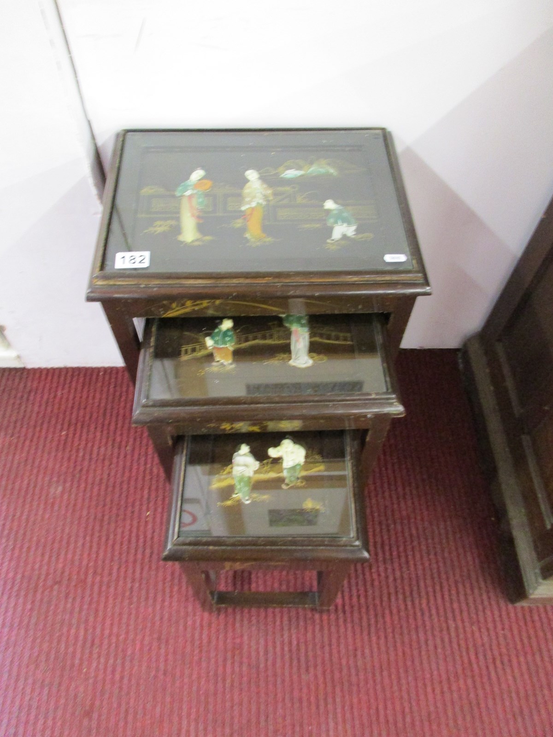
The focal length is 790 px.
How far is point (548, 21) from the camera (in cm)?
104.7
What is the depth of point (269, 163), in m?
1.14
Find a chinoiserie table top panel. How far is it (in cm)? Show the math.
Position in the image: (257, 208)
Endpoints: (107, 208), (408, 208)
Apparent size = 408 - 107 = 301 px
True size ~ 41.4 cm
Depth = focal length * true size / apparent size = 790 * 41.4 / 301 = 108.7 cm
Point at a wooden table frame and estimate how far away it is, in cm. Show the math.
Position in the image: (269, 552)
Endpoints: (164, 559), (368, 543)
Apparent size = sqrt((368 - 164)**2 + (559 - 543)**2) = 205 px
True size ~ 27.4 cm
Depth = focal length * true size / apparent size = 790 * 27.4 / 205 = 105.6 cm
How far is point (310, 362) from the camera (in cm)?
106.1
